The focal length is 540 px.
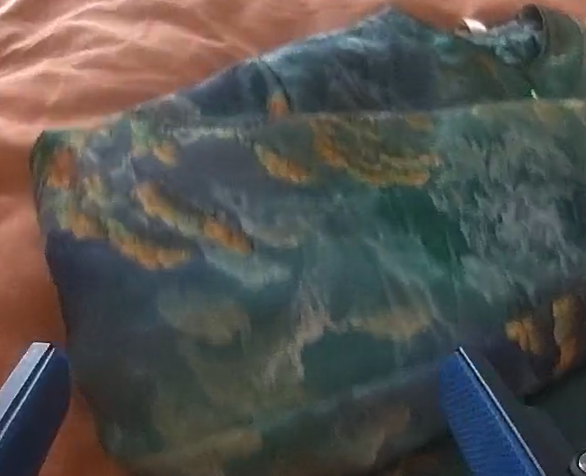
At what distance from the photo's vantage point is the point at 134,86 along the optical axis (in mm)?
353

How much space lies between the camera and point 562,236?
0.247 meters

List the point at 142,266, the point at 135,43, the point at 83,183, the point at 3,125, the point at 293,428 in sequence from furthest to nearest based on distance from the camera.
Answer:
the point at 135,43, the point at 3,125, the point at 83,183, the point at 142,266, the point at 293,428

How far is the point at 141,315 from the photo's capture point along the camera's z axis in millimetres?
208

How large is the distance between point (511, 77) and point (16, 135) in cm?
34.1

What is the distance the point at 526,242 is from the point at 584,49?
259 millimetres

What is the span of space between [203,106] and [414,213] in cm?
14.3

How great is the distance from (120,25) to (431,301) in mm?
340

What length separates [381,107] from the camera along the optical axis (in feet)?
1.084

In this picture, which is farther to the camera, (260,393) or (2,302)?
(2,302)

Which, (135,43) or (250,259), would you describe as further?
(135,43)

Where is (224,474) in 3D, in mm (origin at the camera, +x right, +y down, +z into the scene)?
(-24, 87, 184)

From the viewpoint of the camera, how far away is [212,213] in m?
0.252

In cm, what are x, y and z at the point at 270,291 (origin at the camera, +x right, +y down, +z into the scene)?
(-0.9, 2.2, 22.3)

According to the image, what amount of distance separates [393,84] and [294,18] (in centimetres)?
14.4

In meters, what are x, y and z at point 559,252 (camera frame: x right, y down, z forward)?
(0.129, 0.008, 0.241)

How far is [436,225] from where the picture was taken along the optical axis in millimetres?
250

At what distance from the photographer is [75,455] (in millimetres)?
194

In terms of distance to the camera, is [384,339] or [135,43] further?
[135,43]

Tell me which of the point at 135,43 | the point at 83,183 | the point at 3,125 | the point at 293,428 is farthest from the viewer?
the point at 135,43

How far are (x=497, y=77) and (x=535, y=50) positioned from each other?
82 millimetres

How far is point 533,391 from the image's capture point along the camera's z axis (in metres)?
0.213

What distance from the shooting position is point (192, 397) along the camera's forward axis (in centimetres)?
19.6
